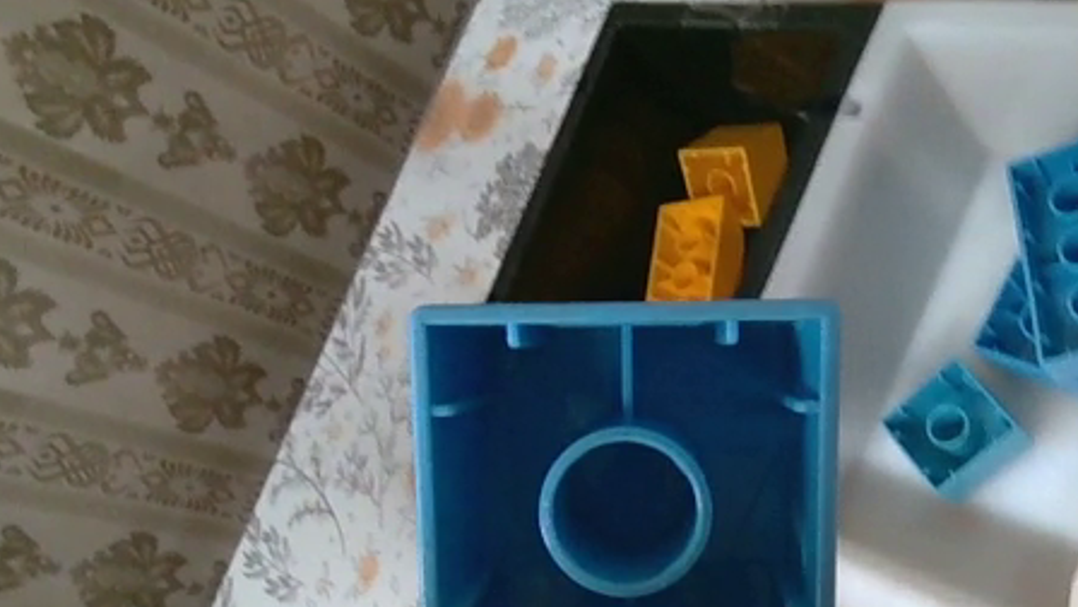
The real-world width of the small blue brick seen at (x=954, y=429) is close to 3.1 cm.
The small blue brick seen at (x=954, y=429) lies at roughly 29.3 cm from the camera.
